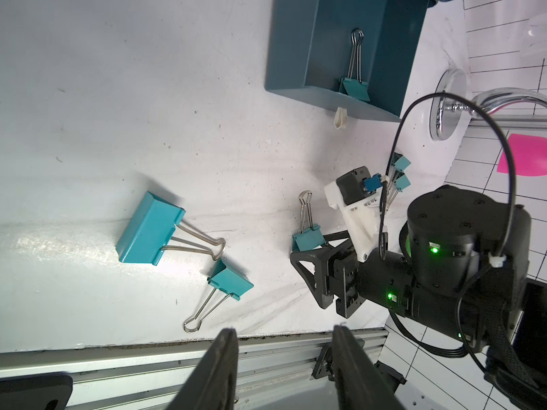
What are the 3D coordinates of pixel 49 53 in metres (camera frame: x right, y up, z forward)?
(-0.134, 0.085, 0.141)

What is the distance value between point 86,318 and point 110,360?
51 mm

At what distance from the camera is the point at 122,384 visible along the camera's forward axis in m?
0.227

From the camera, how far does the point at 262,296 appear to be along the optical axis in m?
0.323

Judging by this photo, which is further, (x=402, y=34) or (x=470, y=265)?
(x=402, y=34)

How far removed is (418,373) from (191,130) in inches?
34.73

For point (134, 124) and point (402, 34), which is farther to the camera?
point (402, 34)

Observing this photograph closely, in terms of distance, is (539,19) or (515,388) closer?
(515,388)

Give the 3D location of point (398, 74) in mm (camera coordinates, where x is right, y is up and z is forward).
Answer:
(166, 163, 304)

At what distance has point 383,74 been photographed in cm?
31.8

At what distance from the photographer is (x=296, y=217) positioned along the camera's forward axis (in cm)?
32.2

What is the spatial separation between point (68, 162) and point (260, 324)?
28.7cm

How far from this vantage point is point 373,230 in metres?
0.249

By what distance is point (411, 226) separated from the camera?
185mm

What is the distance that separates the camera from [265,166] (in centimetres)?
26.4

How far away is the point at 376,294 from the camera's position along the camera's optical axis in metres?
0.239

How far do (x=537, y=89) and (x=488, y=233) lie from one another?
751mm
